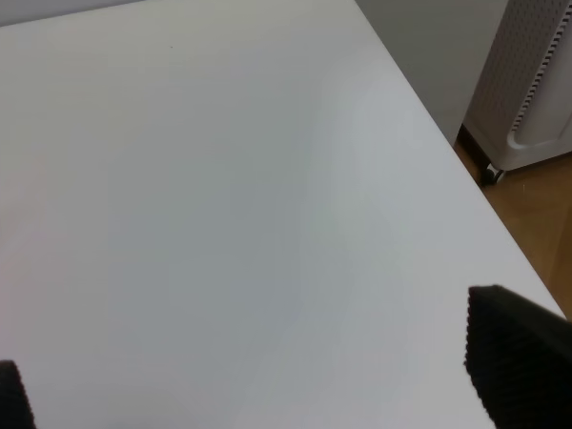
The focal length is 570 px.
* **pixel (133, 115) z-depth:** 19.4 in
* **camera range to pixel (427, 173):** 17.4 in
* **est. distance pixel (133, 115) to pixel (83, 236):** 5.1 in
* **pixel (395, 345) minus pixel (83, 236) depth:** -2.3 in
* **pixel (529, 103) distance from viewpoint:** 49.2 in
